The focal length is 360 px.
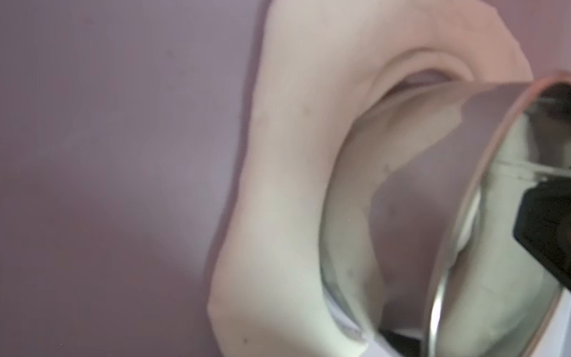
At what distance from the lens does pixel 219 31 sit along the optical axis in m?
0.063

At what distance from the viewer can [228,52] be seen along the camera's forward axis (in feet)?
0.211

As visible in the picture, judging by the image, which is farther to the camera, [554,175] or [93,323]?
[554,175]

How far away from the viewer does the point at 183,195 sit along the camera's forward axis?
6.8 cm

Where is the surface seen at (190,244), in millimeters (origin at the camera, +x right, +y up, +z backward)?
(-17, -12, -71)

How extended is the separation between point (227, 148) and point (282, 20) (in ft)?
0.077

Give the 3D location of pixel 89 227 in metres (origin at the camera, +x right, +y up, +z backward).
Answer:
(-0.030, -0.007, -0.062)

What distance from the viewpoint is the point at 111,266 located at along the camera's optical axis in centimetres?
6.5

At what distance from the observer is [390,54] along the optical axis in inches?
3.19

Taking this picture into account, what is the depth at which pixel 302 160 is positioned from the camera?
0.077 metres

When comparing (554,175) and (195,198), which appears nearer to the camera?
(195,198)

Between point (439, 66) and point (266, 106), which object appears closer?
point (266, 106)

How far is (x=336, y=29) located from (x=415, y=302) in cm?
5.1

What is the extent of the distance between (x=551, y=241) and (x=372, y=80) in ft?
0.222

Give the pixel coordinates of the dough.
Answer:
(284, 201)

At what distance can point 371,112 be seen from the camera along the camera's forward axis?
84mm

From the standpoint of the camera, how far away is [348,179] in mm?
80
